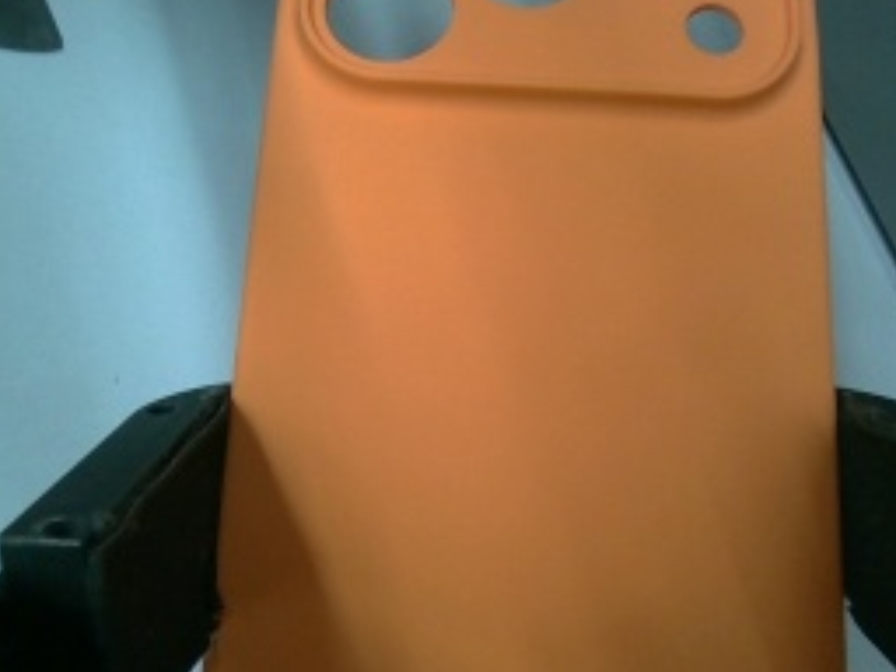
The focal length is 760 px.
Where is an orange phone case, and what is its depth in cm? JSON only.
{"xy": [530, 589], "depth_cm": 7.8}
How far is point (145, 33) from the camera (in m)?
0.16
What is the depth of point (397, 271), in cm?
8.5
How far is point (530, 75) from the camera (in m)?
0.09
